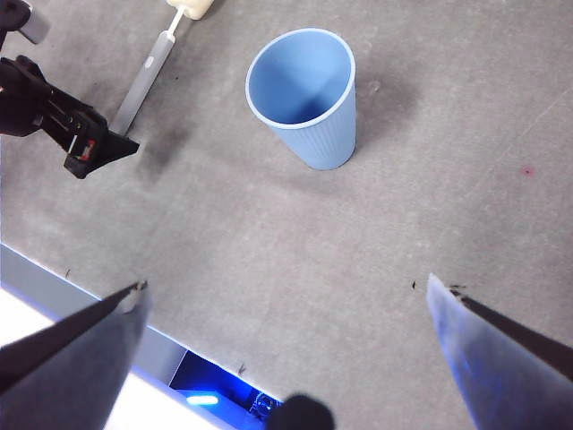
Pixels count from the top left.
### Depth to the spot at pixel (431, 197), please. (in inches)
The depth is 13.7 inches.

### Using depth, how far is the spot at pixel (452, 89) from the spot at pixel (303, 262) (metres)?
~0.210 metres

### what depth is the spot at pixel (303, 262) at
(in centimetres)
Close to 36.2 centimetres.

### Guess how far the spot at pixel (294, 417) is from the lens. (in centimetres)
Its depth is about 10.9 centimetres.

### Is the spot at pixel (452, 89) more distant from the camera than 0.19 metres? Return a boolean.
True

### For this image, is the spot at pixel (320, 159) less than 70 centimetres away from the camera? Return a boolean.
True

